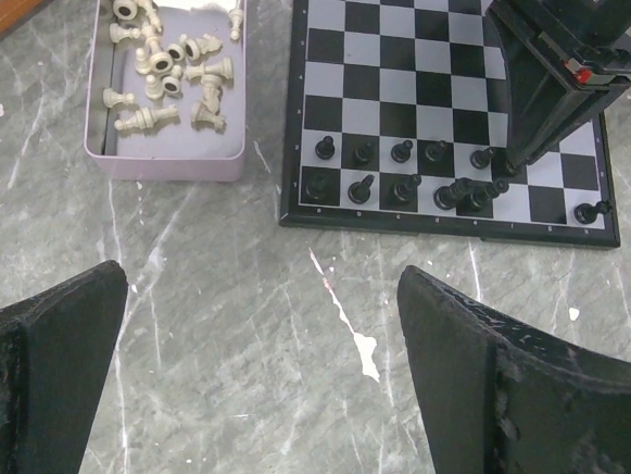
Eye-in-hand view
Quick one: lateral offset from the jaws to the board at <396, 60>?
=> Right: 10.6 cm.
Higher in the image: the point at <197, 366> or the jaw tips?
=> The jaw tips.
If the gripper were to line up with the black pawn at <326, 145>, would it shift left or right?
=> Right.
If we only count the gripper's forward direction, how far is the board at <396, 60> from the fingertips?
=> 28.1 cm.
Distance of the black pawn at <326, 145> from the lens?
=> 36.6 cm.
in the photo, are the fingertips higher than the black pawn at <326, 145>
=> No.
